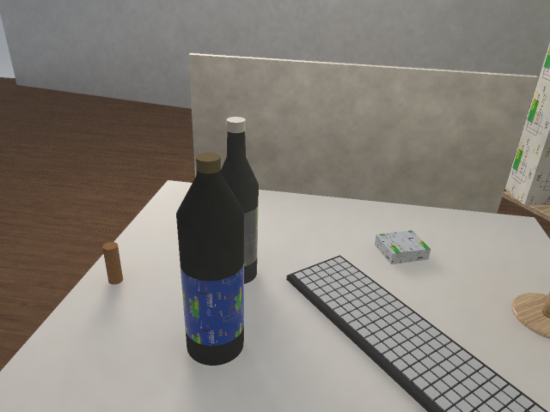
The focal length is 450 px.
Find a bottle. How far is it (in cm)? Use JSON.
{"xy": [211, 265], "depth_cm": 57.9}
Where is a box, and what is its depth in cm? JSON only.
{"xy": [402, 247], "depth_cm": 91.1}
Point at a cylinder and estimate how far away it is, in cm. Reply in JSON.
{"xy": [113, 263], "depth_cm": 79.7}
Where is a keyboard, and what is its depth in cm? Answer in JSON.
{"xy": [406, 342], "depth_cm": 69.4}
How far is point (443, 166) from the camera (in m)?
1.339
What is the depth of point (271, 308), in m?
0.777
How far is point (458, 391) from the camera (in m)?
0.617
